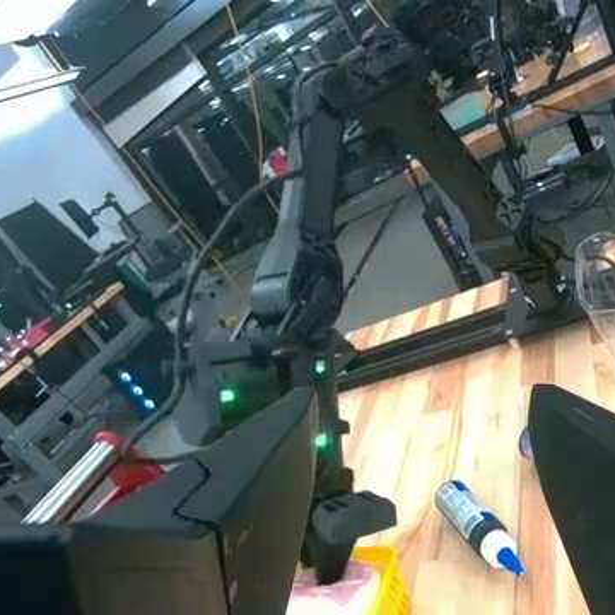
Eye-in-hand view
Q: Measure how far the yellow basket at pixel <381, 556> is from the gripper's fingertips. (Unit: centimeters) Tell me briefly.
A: Looks like 41.3 centimetres.
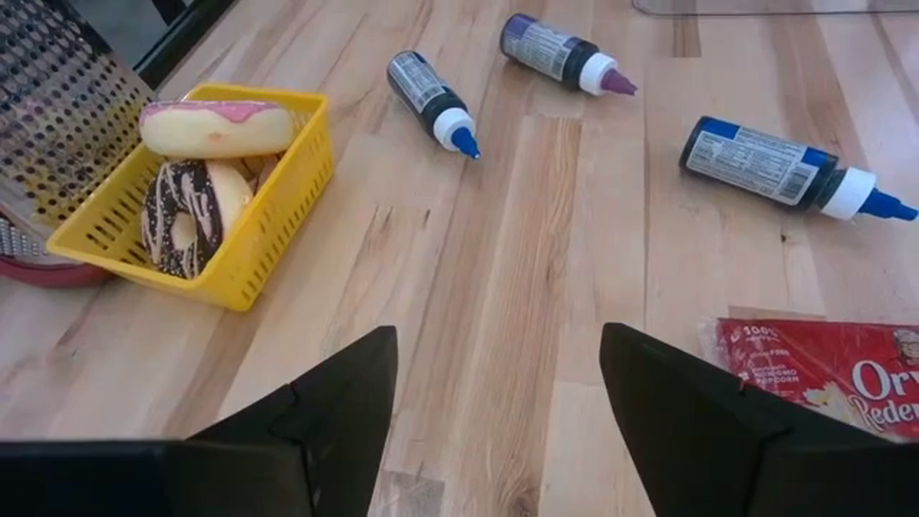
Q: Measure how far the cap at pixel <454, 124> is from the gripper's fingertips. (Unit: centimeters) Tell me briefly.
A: Looks like 24.2 centimetres.
